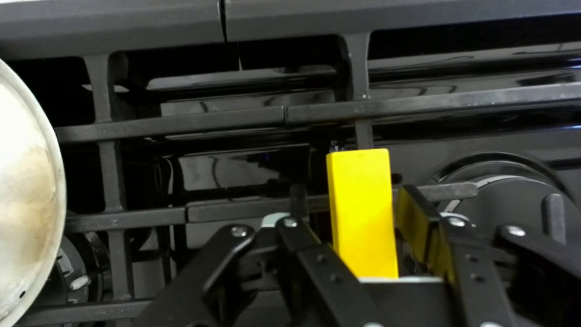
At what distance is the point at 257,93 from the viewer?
0.733 feet

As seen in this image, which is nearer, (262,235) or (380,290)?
(380,290)

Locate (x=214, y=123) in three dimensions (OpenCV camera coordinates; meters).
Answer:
(-0.042, -0.023, 0.184)

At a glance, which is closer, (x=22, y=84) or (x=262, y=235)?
(x=262, y=235)

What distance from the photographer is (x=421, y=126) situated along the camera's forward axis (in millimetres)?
235

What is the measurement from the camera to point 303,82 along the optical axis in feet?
0.730

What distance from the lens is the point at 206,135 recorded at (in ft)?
0.743

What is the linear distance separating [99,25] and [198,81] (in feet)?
0.200

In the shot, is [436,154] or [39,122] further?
[436,154]

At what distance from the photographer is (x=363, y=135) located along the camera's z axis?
0.190 m

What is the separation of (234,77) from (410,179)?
0.462 ft

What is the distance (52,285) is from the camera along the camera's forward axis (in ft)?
0.699

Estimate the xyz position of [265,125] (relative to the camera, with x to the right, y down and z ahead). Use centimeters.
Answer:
(-1.5, -2.2, 18.6)

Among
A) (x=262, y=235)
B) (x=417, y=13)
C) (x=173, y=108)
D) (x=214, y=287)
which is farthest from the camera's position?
(x=173, y=108)

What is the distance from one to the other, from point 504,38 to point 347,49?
10.5 cm

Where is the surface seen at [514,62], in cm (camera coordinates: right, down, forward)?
(14.7, -6.8, 22.1)

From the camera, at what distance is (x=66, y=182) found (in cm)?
17.8

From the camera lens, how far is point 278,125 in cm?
18.7

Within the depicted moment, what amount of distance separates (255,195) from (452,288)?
0.505 ft

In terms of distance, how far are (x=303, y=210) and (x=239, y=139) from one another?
0.336 feet

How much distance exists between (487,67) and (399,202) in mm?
124

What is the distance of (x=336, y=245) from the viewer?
162mm

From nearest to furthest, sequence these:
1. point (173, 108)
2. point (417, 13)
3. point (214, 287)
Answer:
point (214, 287)
point (417, 13)
point (173, 108)
